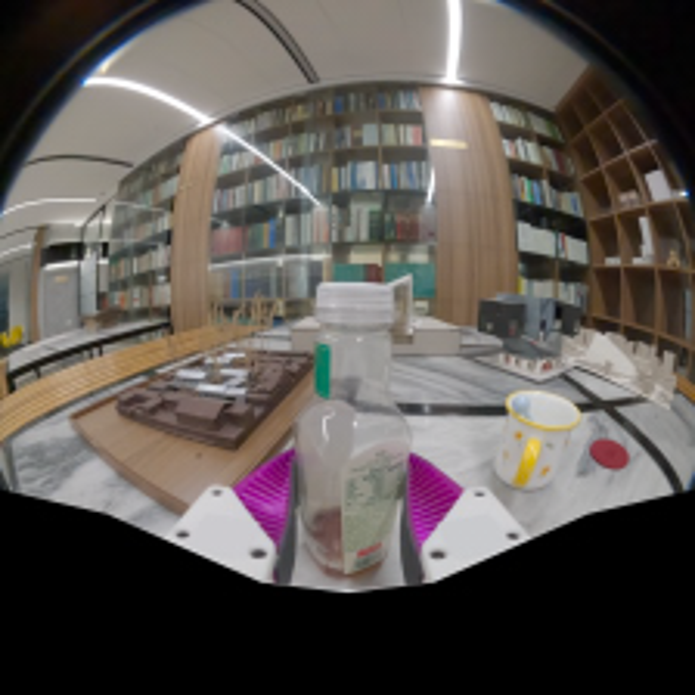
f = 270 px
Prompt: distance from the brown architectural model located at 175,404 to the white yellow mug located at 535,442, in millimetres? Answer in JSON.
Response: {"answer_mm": 482}

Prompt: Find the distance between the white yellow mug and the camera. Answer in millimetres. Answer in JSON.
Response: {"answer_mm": 200}

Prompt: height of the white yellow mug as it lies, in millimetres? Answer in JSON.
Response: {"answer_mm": 104}

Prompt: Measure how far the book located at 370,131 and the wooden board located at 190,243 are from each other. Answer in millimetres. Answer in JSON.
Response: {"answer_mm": 2266}

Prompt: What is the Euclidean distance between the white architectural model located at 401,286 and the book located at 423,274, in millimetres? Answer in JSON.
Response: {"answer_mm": 1486}

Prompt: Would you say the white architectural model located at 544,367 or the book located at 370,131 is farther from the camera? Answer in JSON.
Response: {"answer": "book"}

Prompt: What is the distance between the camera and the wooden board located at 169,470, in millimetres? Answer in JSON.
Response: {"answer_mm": 250}

